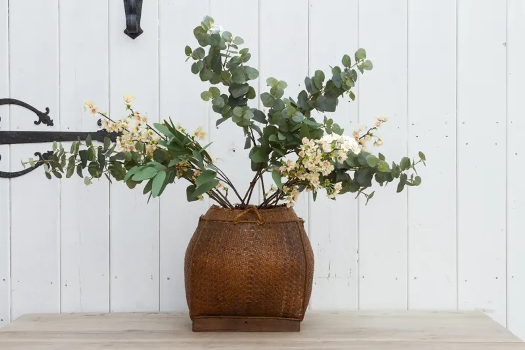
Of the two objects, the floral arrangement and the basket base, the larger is the floral arrangement.
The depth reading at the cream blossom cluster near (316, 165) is one hundred seventy-two centimetres.
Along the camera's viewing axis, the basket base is one hundred eighty-four centimetres out.
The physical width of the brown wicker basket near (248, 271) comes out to thirty-three centimetres.
